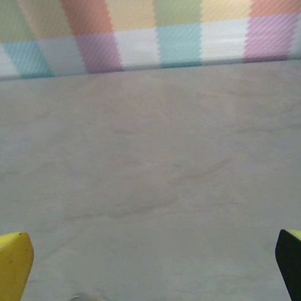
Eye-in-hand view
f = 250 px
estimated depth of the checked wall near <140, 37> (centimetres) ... 50.4
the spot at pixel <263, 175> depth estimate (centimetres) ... 33.4
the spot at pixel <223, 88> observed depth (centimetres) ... 45.9
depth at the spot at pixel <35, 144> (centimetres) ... 43.8
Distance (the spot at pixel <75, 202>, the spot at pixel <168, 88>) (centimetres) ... 27.8
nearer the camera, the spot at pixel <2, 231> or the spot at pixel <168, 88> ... spot at pixel <2, 231>
